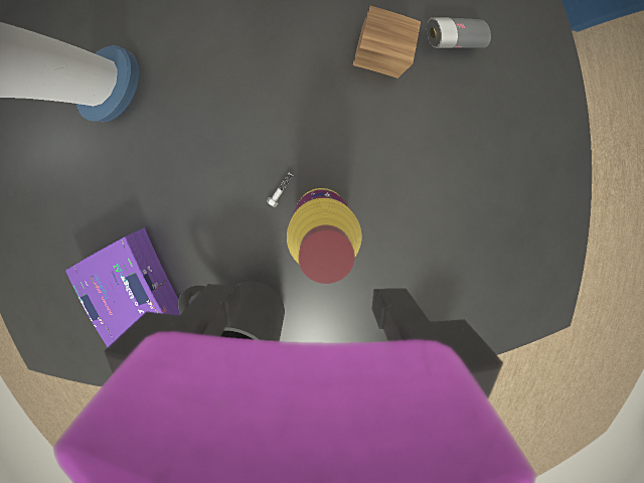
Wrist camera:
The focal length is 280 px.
[request] Tell me which of the box @ [123, 285] and the bottle @ [324, 243] is more distant from the lens.
[reply] The box.
[request] Let me know whether the block @ [386, 42] is farther from the camera than 100 millimetres. Answer yes or no.
[reply] Yes.
[request] what depth is the surface at [580, 229] at
A rough figure will do. Write numbers in words.
[reply] Two hundred eighty-eight millimetres.
[request] Determine whether the bolt @ [279, 191] is positioned at a distance of less than 620 millimetres from the camera. Answer yes or no.
[reply] Yes.
[request] Tell me the distance from the viewpoint to the surface at [591, 87]. A rough figure will do. Write numbers in words.
[reply] Nine hundred ninety-two millimetres.
[request] So how far away from us is the battery @ [458, 32] in this picture? A rough figure will do. Write numbers in words.
[reply] One hundred ninety-seven millimetres.
